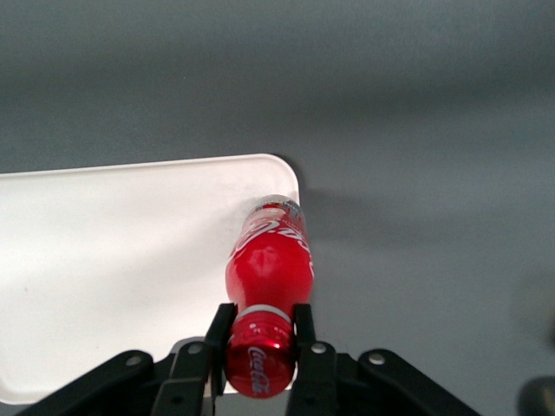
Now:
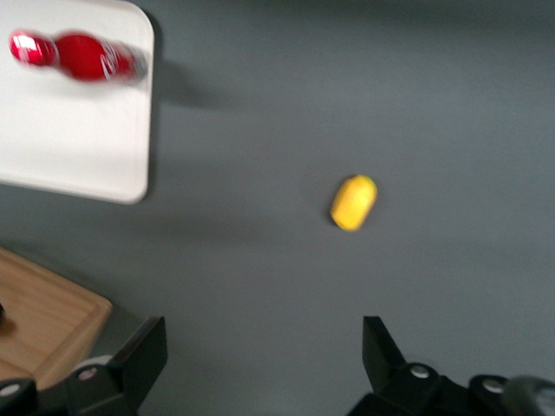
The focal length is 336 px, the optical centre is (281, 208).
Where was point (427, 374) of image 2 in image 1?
on the gripper
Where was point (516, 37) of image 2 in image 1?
out of view
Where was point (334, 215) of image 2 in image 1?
out of view
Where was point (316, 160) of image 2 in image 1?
[529, 276]
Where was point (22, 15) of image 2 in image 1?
[132, 199]
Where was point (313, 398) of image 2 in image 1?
out of view
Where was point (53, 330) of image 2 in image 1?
out of view
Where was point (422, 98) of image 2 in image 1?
out of view
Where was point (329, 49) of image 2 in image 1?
[528, 136]
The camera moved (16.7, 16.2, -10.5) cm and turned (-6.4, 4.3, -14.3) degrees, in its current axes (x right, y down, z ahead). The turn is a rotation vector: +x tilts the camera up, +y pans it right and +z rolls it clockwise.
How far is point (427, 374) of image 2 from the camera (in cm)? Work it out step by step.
In image 1: it moves with the camera, so can't triangulate
Estimated depth ≈ 9.2 cm
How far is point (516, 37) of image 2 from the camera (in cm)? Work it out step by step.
In image 1: out of view, so can't triangulate
Estimated depth ≈ 43.6 cm
